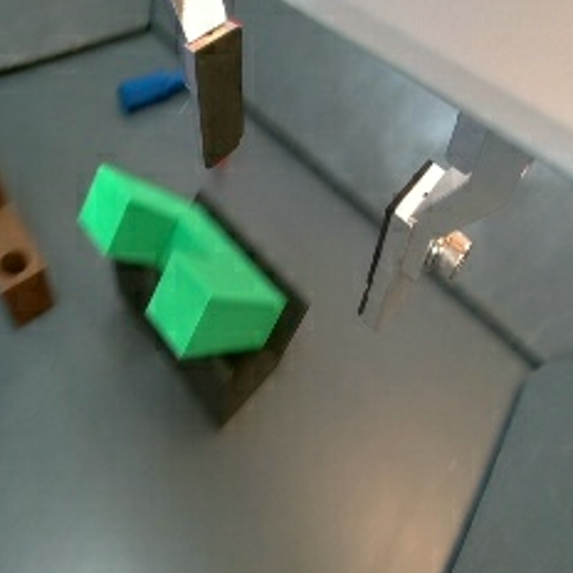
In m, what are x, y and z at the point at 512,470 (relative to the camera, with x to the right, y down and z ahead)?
(0.155, 0.095, 0.269)

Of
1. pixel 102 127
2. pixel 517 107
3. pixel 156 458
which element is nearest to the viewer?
pixel 517 107

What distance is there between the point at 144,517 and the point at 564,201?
0.383m

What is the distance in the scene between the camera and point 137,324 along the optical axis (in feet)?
0.934

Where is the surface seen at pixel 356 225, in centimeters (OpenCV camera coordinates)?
(7.1, -4.6, 39.8)

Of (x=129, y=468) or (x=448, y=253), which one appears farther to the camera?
(x=129, y=468)

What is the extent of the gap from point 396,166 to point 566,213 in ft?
0.487

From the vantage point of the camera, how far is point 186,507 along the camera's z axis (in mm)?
227

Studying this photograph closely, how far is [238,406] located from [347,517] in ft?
0.290

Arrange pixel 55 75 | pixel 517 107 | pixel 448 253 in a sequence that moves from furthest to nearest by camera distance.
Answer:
1. pixel 55 75
2. pixel 448 253
3. pixel 517 107

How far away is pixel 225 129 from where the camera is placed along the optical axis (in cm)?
15.8

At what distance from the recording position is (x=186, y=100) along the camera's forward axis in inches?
17.91

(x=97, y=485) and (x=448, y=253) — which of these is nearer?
(x=448, y=253)

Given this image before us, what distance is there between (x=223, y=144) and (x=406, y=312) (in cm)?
23.8

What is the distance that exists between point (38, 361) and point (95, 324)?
0.041 meters

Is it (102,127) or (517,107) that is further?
(102,127)

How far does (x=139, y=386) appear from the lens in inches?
10.24

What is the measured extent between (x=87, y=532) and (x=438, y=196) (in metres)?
0.221

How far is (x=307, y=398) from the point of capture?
11.13 inches

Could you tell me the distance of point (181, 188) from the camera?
14.69 inches

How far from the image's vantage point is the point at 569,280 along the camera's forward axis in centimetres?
34.1

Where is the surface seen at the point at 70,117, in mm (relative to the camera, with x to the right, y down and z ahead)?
(-228, -134, 396)

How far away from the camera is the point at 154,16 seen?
522 mm
